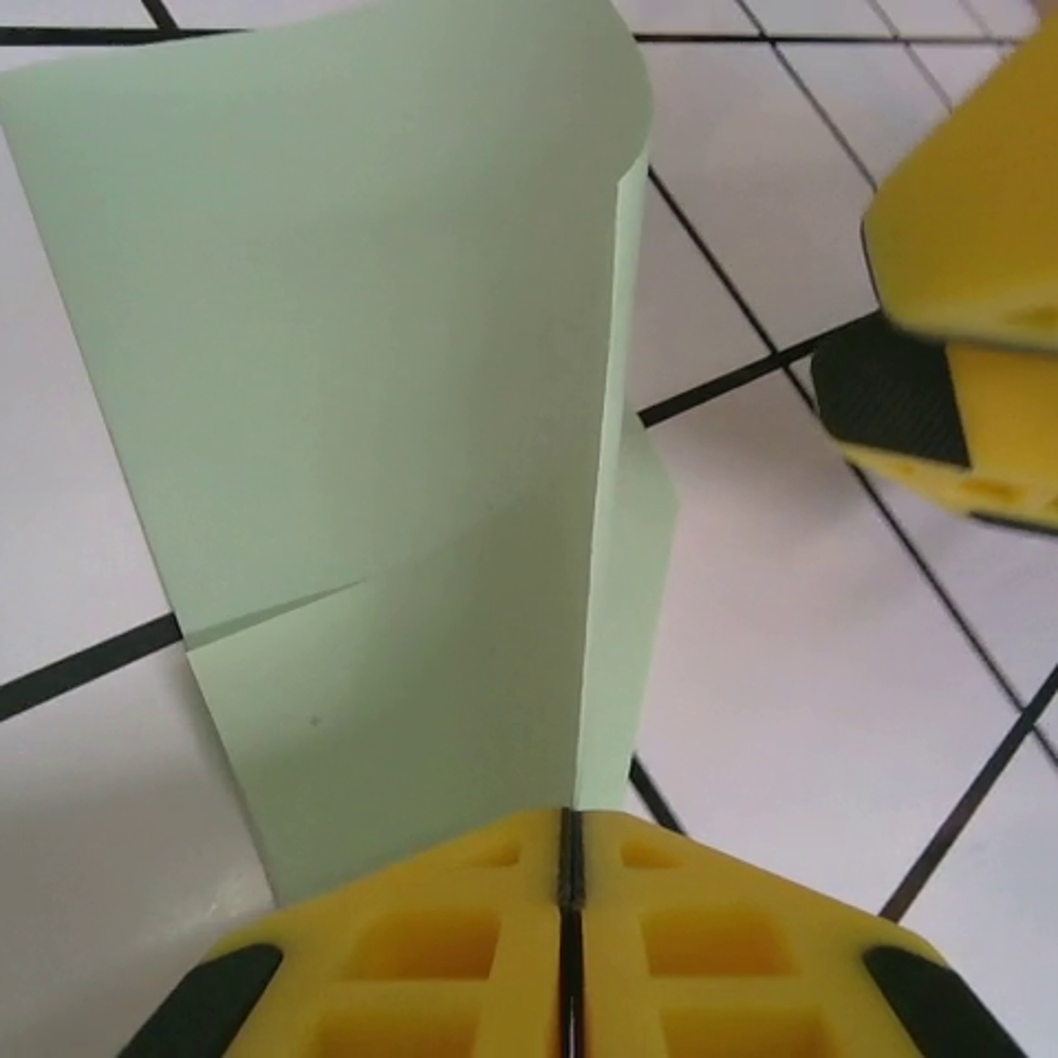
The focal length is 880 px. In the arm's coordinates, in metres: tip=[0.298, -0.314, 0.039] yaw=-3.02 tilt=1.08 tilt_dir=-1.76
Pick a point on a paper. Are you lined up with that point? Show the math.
Paper: pixel (340, 236)
Going straight down, the gripper lands at: (456, 891)
Error right in the image ≈ -0.032 m
Error up in the image ≈ 0.107 m
Image right, in the arm's axes = (cos(yaw), sin(yaw)) = (cos(-3.02), sin(-3.02)) = (-0.993, -0.121)
Image up, in the arm's axes = (-sin(yaw), cos(yaw)) = (0.121, -0.993)
Move = error right · image right + error up · image up = -0.032 · (-0.993, -0.121) + 0.107 · (0.121, -0.993) = (0.045, -0.102) m
Goal = tip + move = (0.298, -0.314) + (0.045, -0.102) = (0.343, -0.416) m
Length of the move = √(0.045² + (-0.102)²) = 0.111 m
Lined up (within 0.02 m)? 0.111 ≥ 0.02, so no
